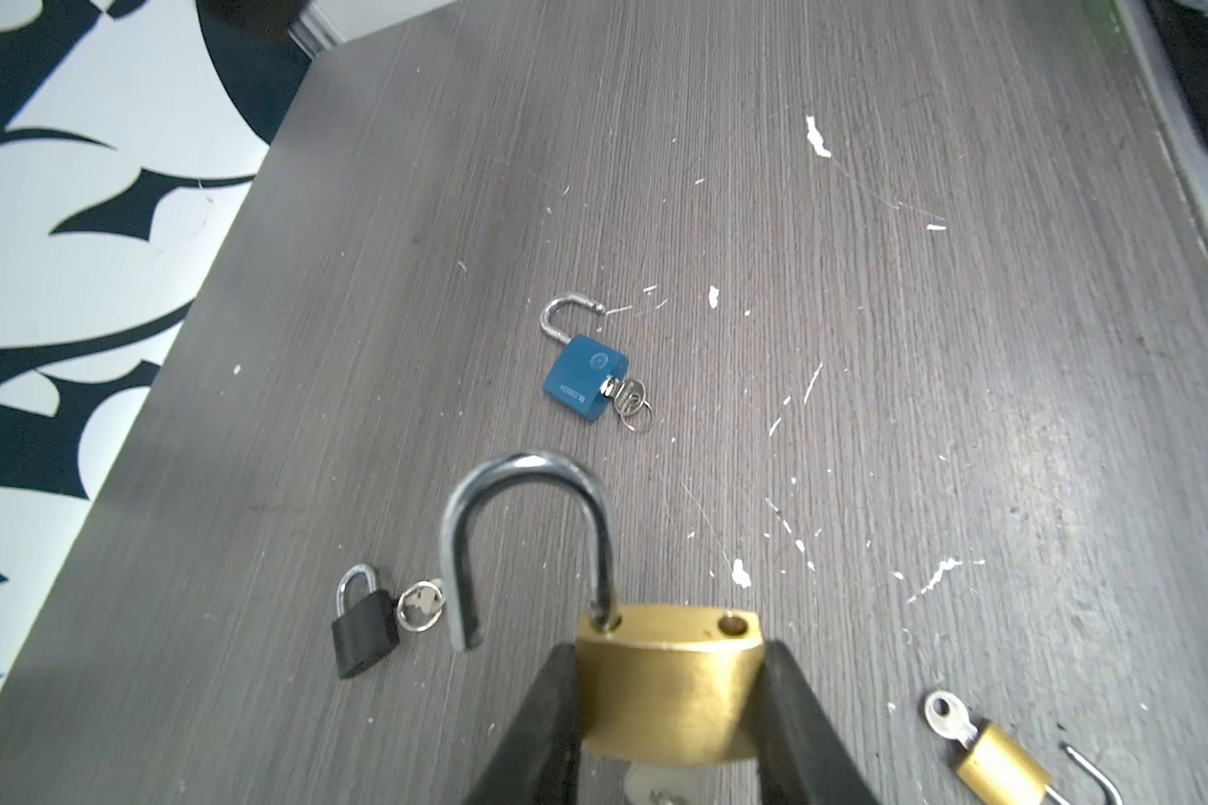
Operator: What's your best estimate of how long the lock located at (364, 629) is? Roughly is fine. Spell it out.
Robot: Six centimetres
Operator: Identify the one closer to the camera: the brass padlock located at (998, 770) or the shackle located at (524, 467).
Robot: The shackle
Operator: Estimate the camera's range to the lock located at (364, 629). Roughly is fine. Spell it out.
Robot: Twenty-four centimetres
